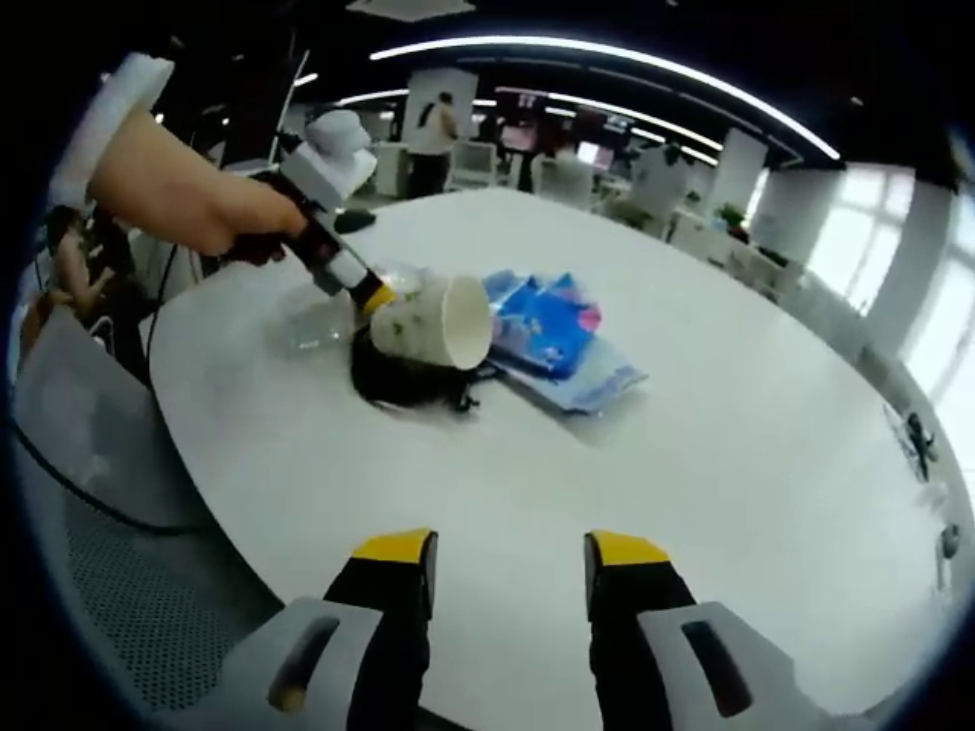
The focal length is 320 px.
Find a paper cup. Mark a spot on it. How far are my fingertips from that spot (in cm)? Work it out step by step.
Where the fingertips would meet: pixel (530, 512), depth ≈ 12.8 cm
Paper cup: pixel (437, 326), depth ≈ 21.4 cm
Forward = object depth - fingertip depth = 21.4 - 12.8 = 8.6 cm
Right of the fingertips ≈ -5.6 cm
Down from the fingertips ≈ -9.2 cm
Straight-line distance = √(forward² + right² + down²) = √(8.6² + (-5.6)² + (-9.2)²) = 13.8 cm
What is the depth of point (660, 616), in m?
0.053
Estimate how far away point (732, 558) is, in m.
0.179
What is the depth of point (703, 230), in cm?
238.2
